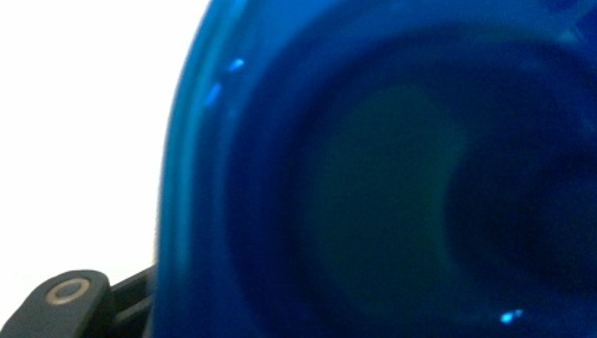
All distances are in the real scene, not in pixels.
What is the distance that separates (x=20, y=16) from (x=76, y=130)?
0.085 m

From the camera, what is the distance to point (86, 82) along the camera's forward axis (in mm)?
196

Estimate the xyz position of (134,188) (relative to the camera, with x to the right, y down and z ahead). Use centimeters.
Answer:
(-10.4, 1.2, 19.2)

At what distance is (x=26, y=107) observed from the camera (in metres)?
0.197

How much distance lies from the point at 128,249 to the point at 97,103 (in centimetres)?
9.6

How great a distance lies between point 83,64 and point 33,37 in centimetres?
3.9

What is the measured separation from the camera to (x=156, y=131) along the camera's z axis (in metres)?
0.193

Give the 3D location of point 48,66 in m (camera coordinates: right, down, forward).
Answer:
(-0.163, -0.067, 0.198)

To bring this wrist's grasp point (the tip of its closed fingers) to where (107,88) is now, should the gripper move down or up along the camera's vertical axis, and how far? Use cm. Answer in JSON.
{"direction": "up", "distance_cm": 6.0}

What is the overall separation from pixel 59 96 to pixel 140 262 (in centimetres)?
12.0

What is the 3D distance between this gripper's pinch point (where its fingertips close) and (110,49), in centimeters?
17.7

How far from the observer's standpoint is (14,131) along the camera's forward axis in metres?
0.197

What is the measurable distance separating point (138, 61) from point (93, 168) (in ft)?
0.244

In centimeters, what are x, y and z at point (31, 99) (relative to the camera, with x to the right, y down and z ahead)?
(-17.4, -4.6, 19.7)

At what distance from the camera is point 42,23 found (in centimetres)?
19.9

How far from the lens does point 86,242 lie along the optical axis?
0.192 metres

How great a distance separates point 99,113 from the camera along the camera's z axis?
195 mm

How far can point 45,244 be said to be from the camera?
193 millimetres

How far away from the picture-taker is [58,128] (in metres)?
0.196

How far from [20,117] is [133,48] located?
0.283ft

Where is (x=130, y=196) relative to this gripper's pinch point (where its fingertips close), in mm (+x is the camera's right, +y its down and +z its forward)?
(-116, 10, 78)
